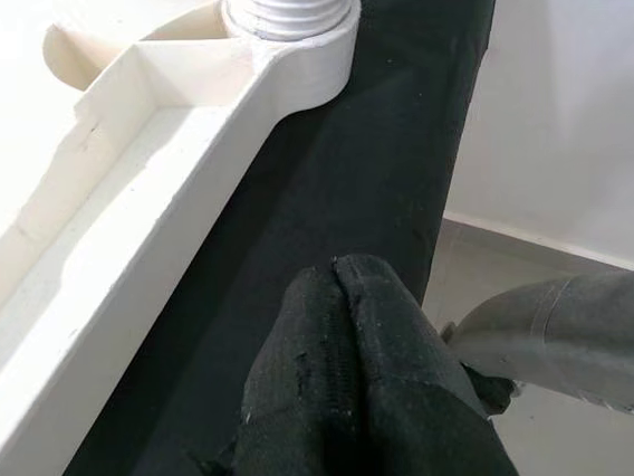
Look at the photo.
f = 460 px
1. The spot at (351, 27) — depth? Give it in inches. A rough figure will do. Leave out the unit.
8
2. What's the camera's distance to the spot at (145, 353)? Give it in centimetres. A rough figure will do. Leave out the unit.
17
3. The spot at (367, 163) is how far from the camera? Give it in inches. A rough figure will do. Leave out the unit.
8
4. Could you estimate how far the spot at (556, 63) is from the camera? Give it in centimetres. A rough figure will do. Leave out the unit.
55
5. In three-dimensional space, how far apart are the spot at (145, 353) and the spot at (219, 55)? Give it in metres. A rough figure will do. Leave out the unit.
0.13
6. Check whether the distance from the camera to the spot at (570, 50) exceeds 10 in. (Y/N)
Y
